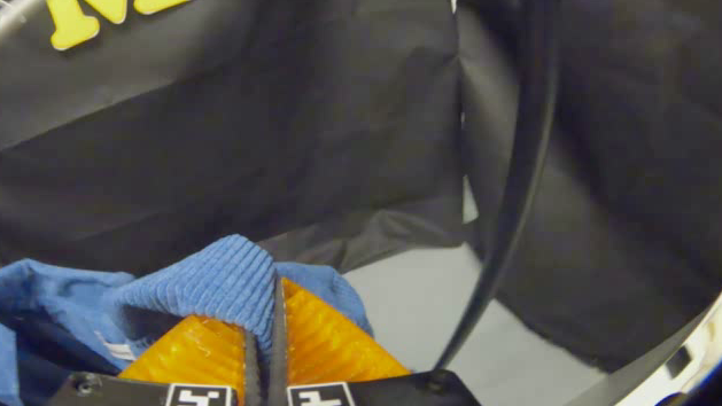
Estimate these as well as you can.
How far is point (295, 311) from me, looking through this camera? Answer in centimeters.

The camera is 12.3 cm from point (295, 311).

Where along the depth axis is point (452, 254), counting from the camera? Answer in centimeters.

123.5 cm or so.

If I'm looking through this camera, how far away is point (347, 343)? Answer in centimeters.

Roughly 10.5 cm.

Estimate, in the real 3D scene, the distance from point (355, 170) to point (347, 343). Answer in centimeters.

Roughly 95.1 cm in a straight line.

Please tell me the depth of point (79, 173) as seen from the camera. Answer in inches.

Its depth is about 26.5 in.

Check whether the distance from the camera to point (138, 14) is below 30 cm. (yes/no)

no

